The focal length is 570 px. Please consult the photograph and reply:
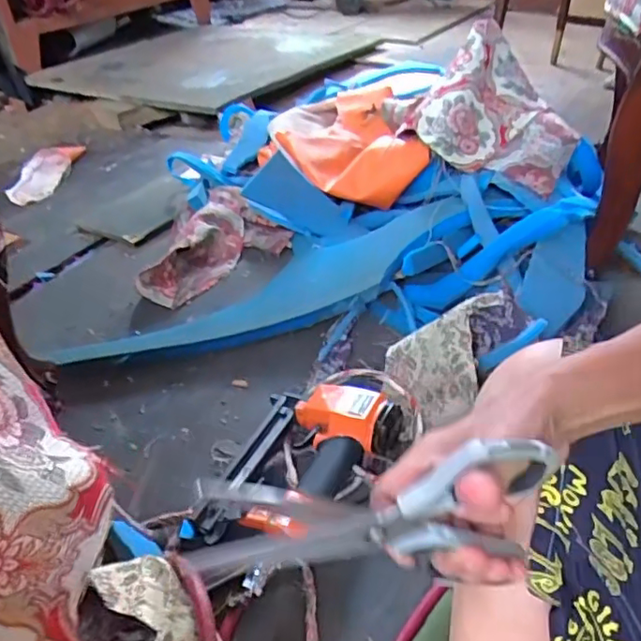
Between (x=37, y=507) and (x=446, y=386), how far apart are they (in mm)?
479

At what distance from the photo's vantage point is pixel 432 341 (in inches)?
27.50

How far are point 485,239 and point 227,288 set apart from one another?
40.4cm

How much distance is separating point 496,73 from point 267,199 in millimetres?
412

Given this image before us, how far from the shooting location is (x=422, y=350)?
0.69 metres

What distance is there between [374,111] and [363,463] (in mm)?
768

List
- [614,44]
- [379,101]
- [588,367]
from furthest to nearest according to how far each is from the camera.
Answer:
1. [379,101]
2. [614,44]
3. [588,367]

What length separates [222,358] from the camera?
780 mm

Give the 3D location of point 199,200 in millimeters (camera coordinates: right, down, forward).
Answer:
(-223, -221, 1045)

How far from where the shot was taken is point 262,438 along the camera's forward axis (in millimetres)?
660

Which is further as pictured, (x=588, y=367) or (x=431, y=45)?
(x=431, y=45)

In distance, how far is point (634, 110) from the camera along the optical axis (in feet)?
2.17

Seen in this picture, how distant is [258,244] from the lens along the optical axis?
3.207ft

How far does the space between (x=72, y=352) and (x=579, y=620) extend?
0.67m

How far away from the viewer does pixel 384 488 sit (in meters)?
0.36

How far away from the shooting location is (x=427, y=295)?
2.630 ft

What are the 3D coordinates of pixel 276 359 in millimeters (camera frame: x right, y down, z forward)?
(-60, 53, 778)

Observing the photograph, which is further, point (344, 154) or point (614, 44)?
point (344, 154)

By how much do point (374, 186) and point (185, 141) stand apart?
788 millimetres

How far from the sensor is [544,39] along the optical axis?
2.08 meters

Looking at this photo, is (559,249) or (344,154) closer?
(559,249)

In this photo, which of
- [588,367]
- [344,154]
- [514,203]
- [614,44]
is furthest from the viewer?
[344,154]

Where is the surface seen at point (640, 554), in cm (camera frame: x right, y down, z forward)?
(21.7, 15.8, 38.5)
